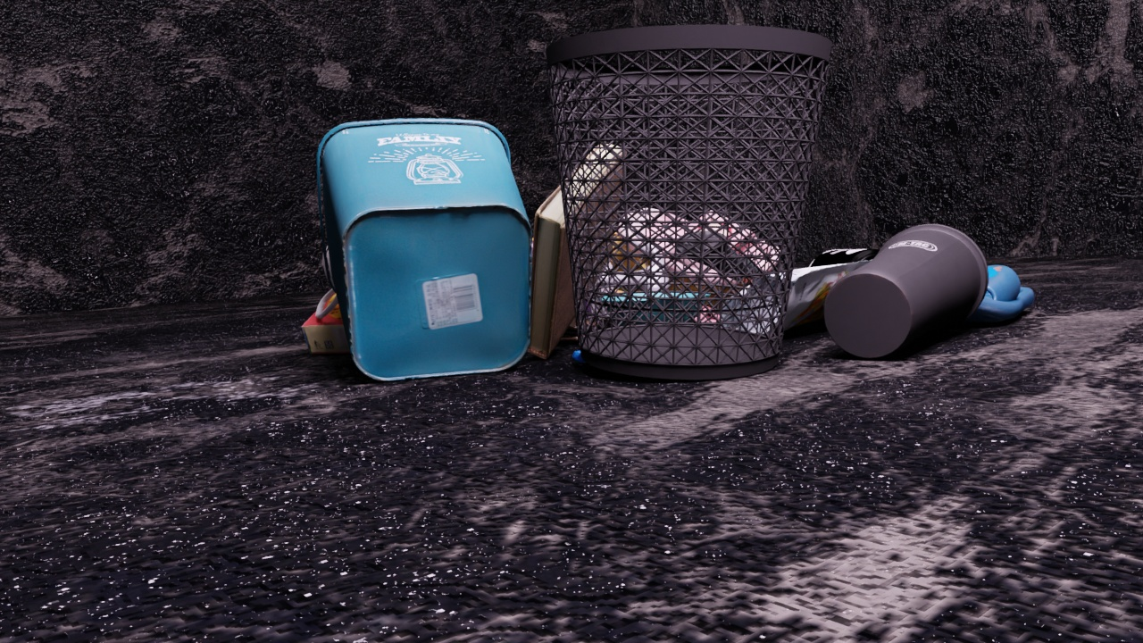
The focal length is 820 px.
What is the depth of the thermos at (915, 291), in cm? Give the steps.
Edges: (827, 329), (981, 252)
Physical span across the line of sight ≈ 15.5 cm
Span in the image = √((981 - 827)² + (329 - 252)²) = 172 px
Distance from the camera = focal length · physical span / span in the image = 820 · 15.5 / 172 = 73.9 cm
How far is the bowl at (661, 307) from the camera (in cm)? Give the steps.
Edges: (601, 302), (707, 302)
Physical span across the line of sight ≈ 11.4 cm
Span in the image = 707 - 601 = 106 px
Distance from the camera = focal length · physical span / span in the image = 820 · 11.4 / 106 = 88.2 cm
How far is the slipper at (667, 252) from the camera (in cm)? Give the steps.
Edges: (610, 251), (779, 252)
Physical span across the line of sight ≈ 21.5 cm
Span in the image = √((779 - 610)² + (252 - 251)²) = 169 px
Distance from the camera = focal length · physical span / span in the image = 820 · 21.5 / 169 = 104.3 cm
